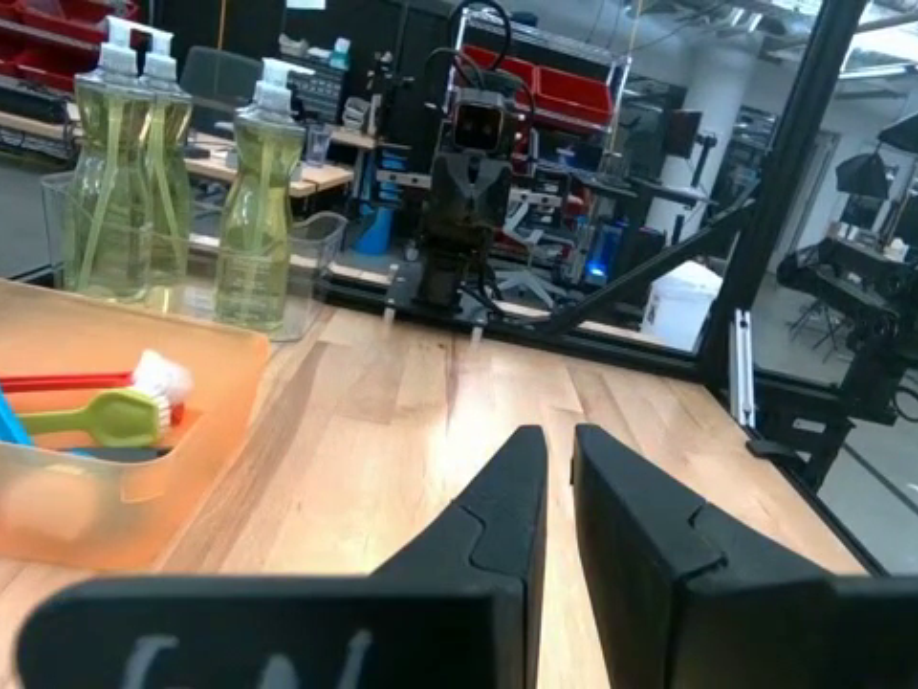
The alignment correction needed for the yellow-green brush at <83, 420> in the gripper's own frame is 27.0 centimetres left and 11.3 centimetres down.
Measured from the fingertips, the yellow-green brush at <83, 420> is 38.0 centimetres away.
